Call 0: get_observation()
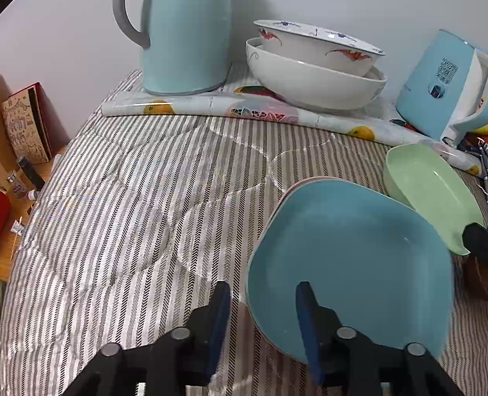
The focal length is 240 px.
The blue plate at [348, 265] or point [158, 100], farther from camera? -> point [158, 100]
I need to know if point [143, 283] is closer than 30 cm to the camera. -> yes
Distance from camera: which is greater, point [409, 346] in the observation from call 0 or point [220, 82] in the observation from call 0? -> point [220, 82] in the observation from call 0
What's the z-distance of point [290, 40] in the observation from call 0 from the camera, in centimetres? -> 21.8 cm
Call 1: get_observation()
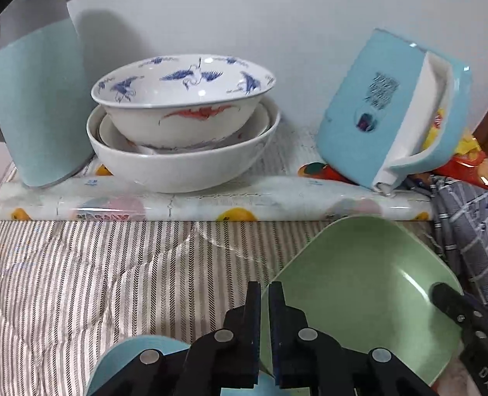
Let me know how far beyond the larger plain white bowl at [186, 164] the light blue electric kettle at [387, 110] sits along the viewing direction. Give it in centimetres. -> 4.6 cm
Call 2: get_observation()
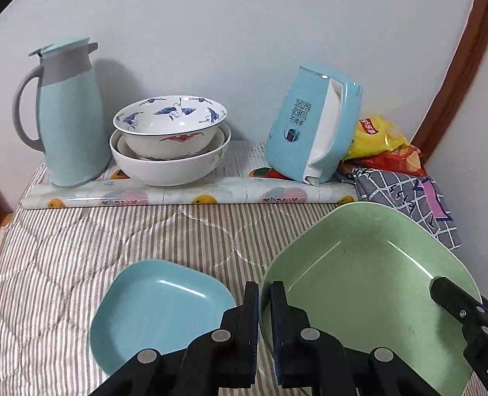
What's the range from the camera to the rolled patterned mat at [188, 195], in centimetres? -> 34.1 cm
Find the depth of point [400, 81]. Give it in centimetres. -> 45.3 cm
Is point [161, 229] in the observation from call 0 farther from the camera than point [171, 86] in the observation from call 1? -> no
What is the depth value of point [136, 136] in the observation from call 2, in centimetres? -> 29.0 cm
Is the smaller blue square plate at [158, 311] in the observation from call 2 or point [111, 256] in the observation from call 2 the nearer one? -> the smaller blue square plate at [158, 311] in the observation from call 2
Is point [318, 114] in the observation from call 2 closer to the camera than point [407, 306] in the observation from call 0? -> no
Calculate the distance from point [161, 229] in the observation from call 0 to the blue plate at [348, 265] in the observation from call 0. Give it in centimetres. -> 14.7 cm
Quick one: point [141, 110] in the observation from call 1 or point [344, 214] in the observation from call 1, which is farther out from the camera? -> point [344, 214] in the observation from call 1
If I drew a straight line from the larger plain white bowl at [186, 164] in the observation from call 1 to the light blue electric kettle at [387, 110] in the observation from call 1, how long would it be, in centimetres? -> 21.3 cm
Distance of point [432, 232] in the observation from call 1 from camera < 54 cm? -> yes
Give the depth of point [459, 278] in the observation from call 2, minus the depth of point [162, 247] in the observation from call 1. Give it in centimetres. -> -8.7 cm
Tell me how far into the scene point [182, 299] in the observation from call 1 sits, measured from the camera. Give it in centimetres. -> 17.3 cm
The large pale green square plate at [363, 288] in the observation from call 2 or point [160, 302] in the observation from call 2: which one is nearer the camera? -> the large pale green square plate at [363, 288] in the observation from call 2
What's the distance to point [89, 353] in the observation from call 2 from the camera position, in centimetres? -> 17.8 cm
